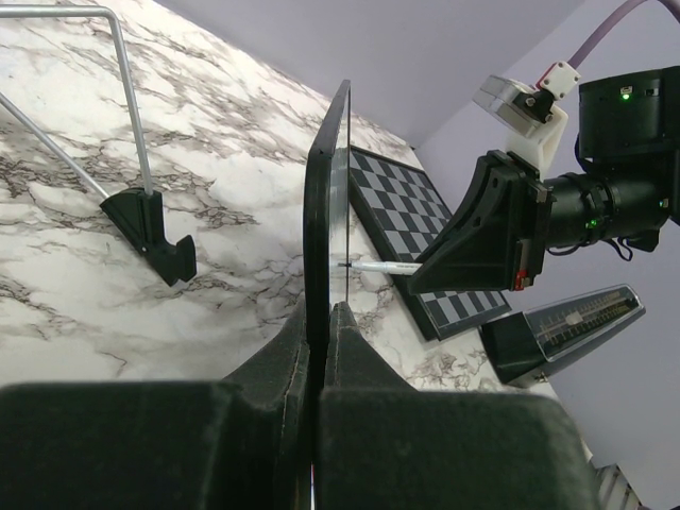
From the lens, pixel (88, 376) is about 0.22 m away.
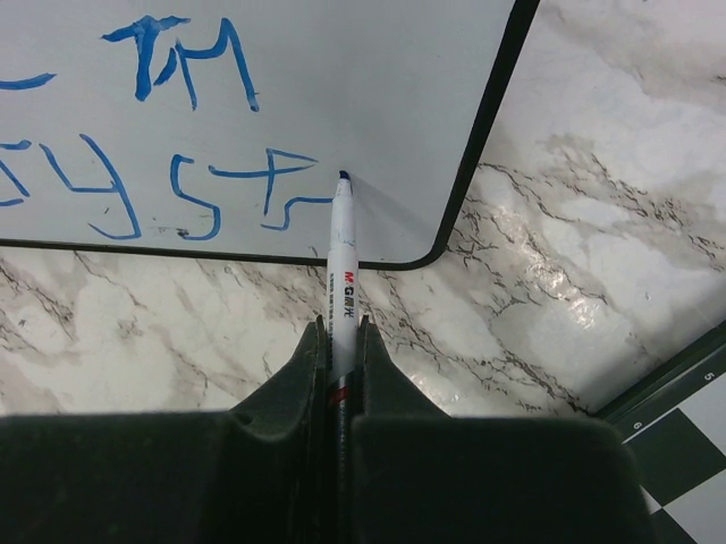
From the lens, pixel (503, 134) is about 0.20 m away.
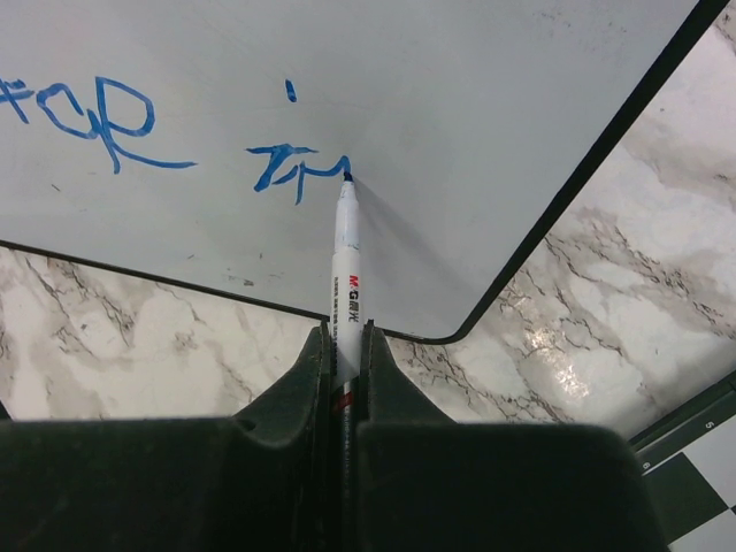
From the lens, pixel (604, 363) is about 0.24 m away.
